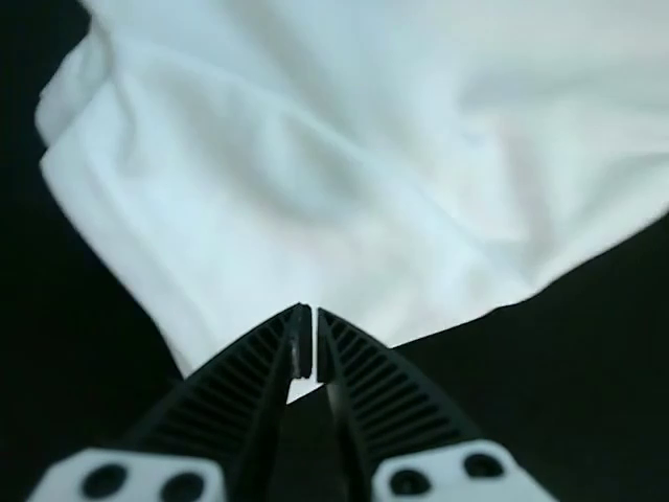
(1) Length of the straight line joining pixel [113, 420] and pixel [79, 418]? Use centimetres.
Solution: Just about 1.2 cm.
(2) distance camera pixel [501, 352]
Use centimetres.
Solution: Somewhere near 17.7 cm.
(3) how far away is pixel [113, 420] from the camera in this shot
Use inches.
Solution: Looks like 7.0 in.
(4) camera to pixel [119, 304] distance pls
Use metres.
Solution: Approximately 0.168 m.
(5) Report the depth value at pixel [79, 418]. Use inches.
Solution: Looks like 7.0 in.
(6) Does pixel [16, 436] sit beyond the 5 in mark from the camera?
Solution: yes
